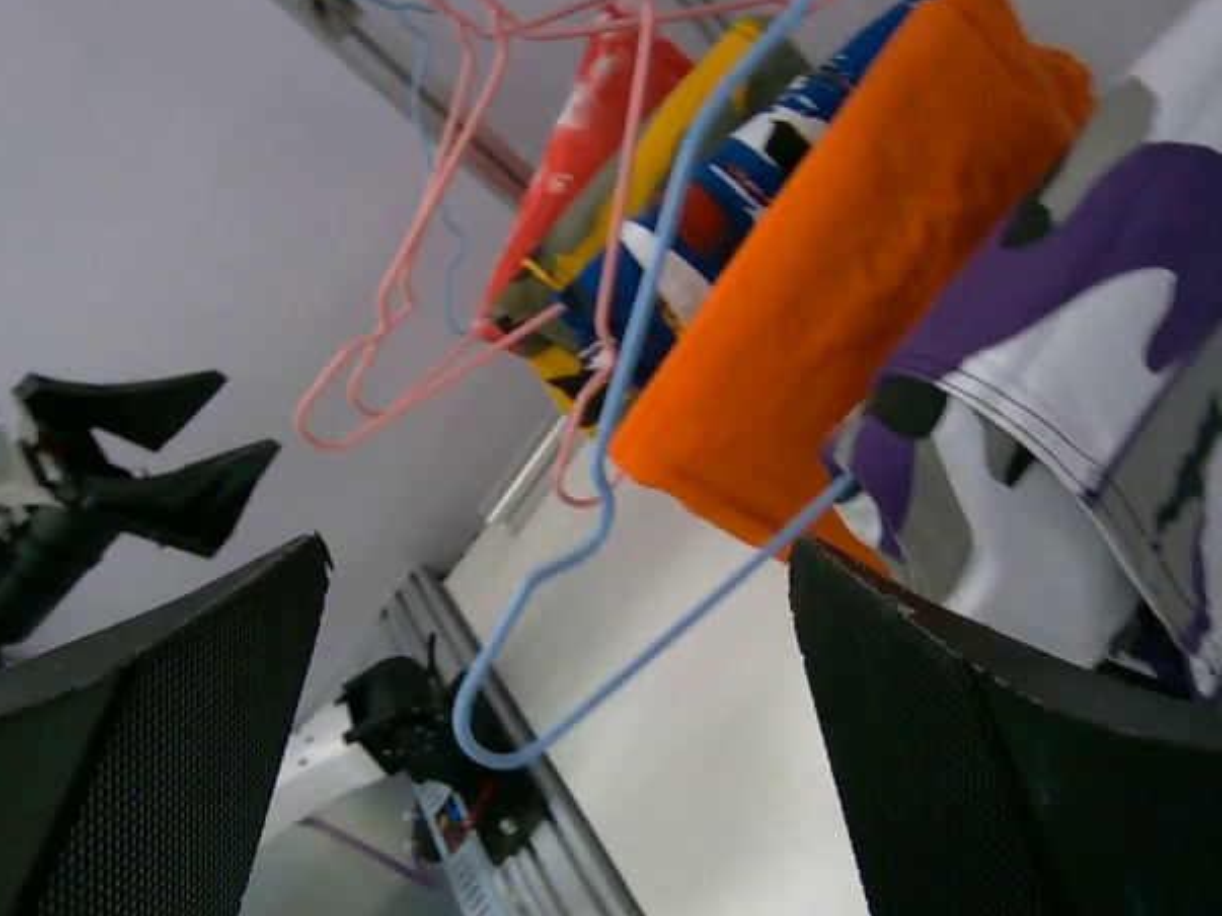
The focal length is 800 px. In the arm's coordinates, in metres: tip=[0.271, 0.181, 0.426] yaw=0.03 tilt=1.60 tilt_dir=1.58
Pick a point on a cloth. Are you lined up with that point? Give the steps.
Cloth: at (967, 108)
Where the gripper would land if it went straight down: (1116, 911)
Offset right in the picture ≈ 0.112 m, after correcting for the viewing angle (in raw pixels, the point is left of the landing spot)
Offset up in the picture ≈ 0.257 m
Picture right, in the arm's axes = (cos(yaw), sin(yaw)) = (cos(0.03), sin(0.03)) = (1.000, 0.030)
Picture up, in the arm's axes = (-sin(yaw), cos(yaw)) = (-0.030, 1.000)
Move = offset right × picture right + offset up × picture up = 0.112 × (1.000, 0.030) + 0.257 × (-0.030, 1.000) = (0.104, 0.260) m
Goal = tip + move = (0.271, 0.181) + (0.104, 0.260) = (0.375, 0.441) m
Distance to move = √(0.104² + 0.260²) = 0.280 m
Lined up (within 0.02 m)? 0.280 ≥ 0.02, so no
